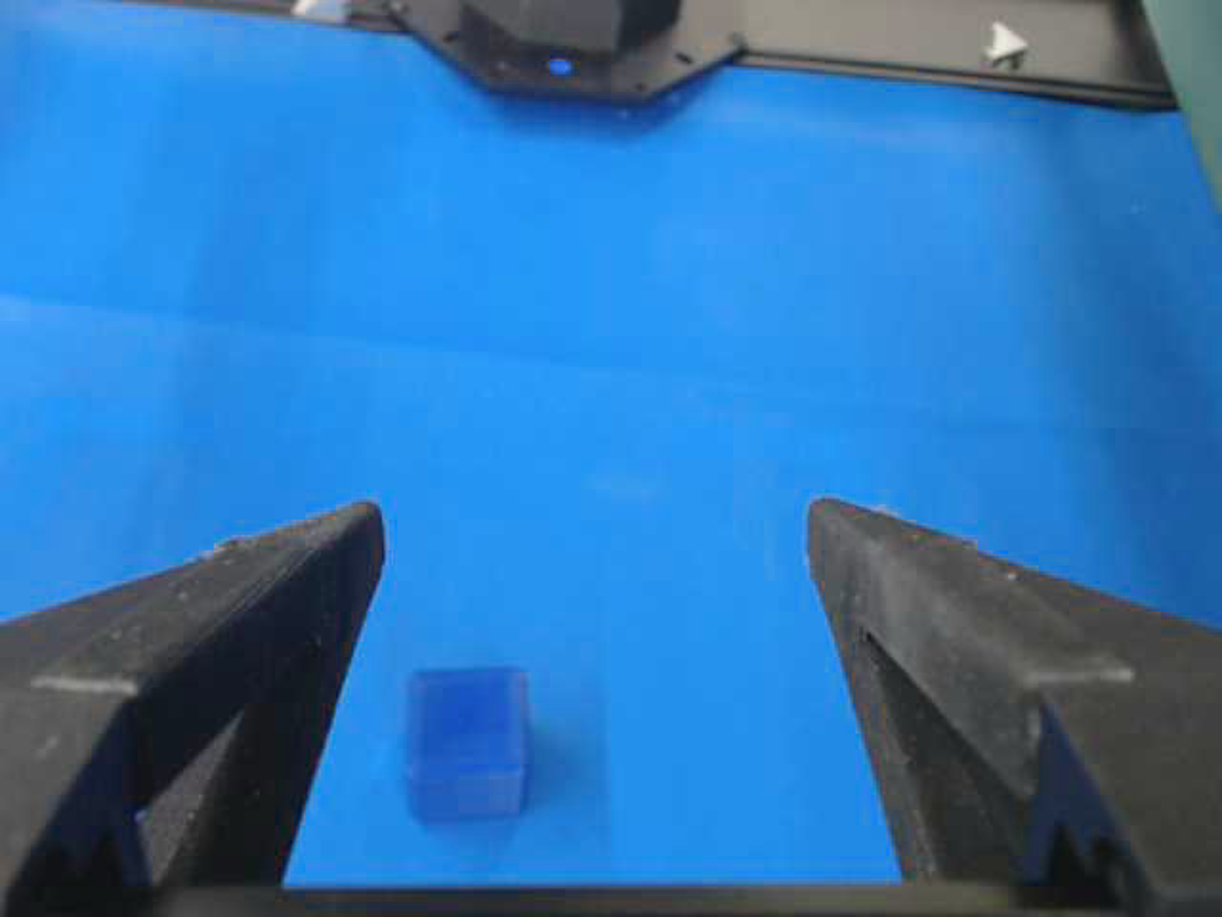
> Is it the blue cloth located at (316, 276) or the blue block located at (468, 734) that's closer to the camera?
the blue block
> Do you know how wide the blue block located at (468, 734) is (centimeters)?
3.8 centimeters or so.
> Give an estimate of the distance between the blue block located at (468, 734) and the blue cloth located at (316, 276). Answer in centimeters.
Just about 25.7 centimeters.
